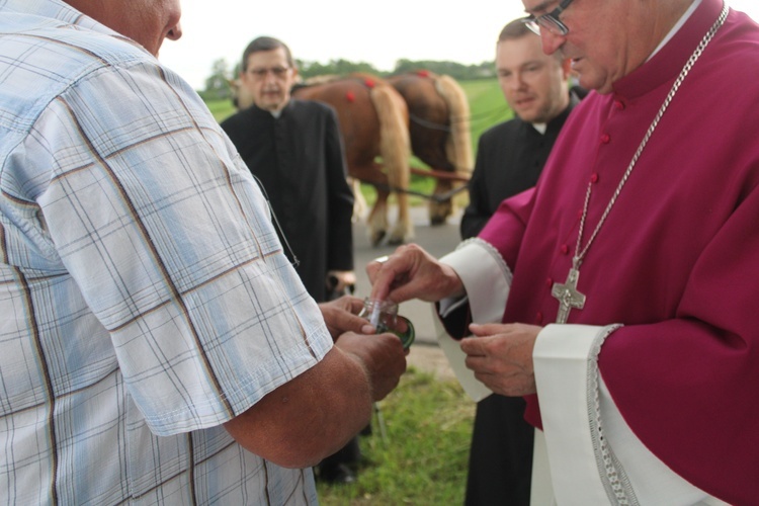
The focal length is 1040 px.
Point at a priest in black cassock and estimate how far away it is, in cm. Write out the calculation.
Location: (301, 182)
Endpoints: (264, 36), (352, 480)
Span in the image = √((352 − 264)² + (480 − 36)²) = 453 px
Actual span ≈ 175.0 cm
Depth = focal length × actual span ÷ span in the image = 1040 × 175.0 ÷ 453 = 401.8 cm
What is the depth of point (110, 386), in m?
2.739
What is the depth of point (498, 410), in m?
3.520
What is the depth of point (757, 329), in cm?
283.6
